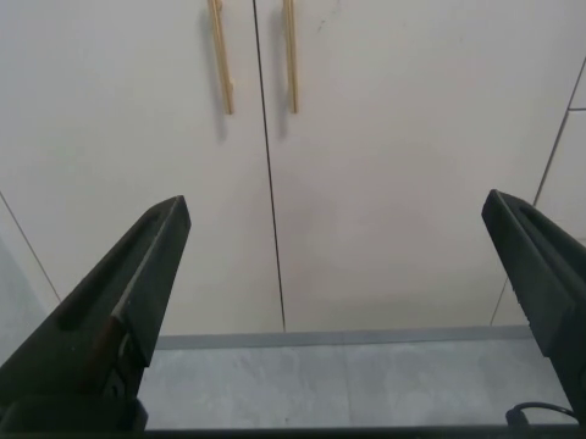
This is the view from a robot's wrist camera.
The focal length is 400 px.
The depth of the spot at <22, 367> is 0.069 m.
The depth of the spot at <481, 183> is 0.562 m.
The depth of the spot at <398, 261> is 0.648 m.
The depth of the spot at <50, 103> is 0.505 m.
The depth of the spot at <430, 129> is 0.516 m.
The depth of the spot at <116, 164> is 0.552 m.
